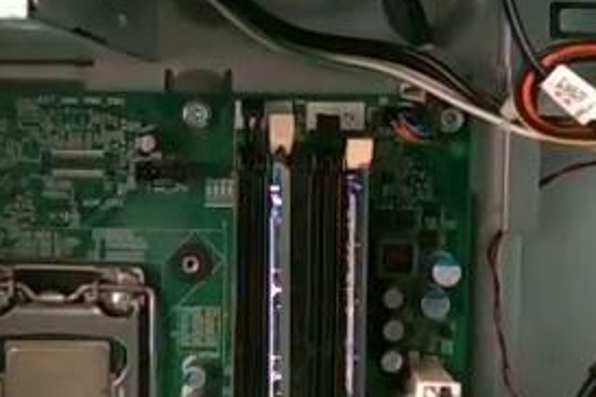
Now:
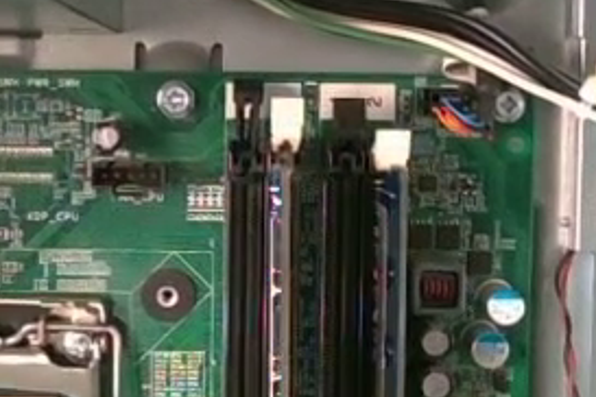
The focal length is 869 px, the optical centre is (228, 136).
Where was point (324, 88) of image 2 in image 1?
[310, 105]
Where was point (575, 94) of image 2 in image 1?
[497, 112]
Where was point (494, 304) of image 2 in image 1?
[438, 270]
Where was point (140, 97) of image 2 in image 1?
[170, 112]
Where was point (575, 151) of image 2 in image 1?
[503, 153]
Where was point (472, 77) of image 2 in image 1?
[422, 98]
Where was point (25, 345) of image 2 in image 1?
[82, 301]
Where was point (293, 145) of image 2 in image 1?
[286, 149]
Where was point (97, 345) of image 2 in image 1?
[137, 301]
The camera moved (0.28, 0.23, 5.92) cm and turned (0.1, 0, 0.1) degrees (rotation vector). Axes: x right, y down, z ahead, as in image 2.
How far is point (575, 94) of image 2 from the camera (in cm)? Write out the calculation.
Match in image 1: (497, 112)
Lens distortion: small
With the camera's turn undone = (497, 112) rotated by (-0.1, 0, -0.1) degrees = (497, 113)
Shift in x = 497 - 575 = -78 px
Pixels from centre = 497 - 228 = 269 px
Depth = (focal length * move right - pixels from centre * move ahead) / shift = (869 * 0.28 - 269 * 5.92) / (-78) = (243.32 - 1592.48) / (-78) = -1349.16 / (-78) = 17.3 cm
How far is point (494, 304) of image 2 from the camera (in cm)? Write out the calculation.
Match in image 1: (438, 270)
Lens distortion: small
With the camera's turn undone = (438, 270) rotated by (-0.1, 0, -0.1) degrees = (438, 271)
Shift in x = 438 - 494 = -56 px
Pixels from centre = 438 - 228 = 210 px
Depth = (focal length * move right - pixels from centre * move ahead) / shift = (869 * 0.28 - 210 * 5.92) / (-56) = (243.32 - 1243.2) / (-56) = -999.88 / (-56) = 17.9 cm
